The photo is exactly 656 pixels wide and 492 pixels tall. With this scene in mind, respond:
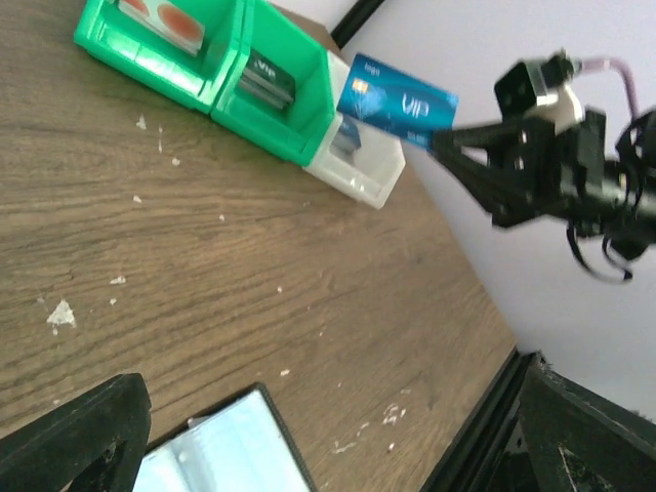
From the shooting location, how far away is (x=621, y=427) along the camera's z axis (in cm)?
6.3

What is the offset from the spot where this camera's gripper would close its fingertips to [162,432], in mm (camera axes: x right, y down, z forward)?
(-108, 81, 157)

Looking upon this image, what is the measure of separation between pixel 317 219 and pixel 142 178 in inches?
7.73

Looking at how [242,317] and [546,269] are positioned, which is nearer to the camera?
[242,317]

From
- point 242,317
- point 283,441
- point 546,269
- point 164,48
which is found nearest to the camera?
point 283,441

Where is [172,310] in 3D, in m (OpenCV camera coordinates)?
(-0.118, 0.045, 0.297)

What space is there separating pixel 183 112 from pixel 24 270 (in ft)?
0.746

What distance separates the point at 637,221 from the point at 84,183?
0.412 m

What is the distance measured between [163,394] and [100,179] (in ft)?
0.559

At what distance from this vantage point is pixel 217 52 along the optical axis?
1.346 feet

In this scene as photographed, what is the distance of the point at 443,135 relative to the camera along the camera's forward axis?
0.285 metres

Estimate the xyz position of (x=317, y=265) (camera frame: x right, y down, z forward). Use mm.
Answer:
(-16, 18, 430)

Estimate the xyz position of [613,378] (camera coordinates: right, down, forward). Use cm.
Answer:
(46.5, 21.4, 65.7)

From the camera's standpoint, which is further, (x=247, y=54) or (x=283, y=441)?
(x=247, y=54)

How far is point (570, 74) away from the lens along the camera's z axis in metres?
0.297

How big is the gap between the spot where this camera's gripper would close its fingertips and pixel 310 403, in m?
0.261

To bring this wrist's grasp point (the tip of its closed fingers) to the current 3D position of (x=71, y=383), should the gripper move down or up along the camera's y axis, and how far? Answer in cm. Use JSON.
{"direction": "down", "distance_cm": 4.4}

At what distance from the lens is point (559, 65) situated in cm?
29.7

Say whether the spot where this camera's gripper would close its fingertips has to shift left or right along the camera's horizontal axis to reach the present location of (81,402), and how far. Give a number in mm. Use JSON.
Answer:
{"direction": "left", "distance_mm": 49}

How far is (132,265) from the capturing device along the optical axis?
0.959ft

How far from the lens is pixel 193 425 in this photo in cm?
26.1

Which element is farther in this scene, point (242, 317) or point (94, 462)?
point (242, 317)

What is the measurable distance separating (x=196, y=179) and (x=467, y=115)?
54.0cm

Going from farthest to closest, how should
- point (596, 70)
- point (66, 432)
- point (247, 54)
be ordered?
point (596, 70)
point (247, 54)
point (66, 432)

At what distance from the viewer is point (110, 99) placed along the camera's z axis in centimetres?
35.2

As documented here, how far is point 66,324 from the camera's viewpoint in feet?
0.804

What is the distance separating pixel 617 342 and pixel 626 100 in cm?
37.7
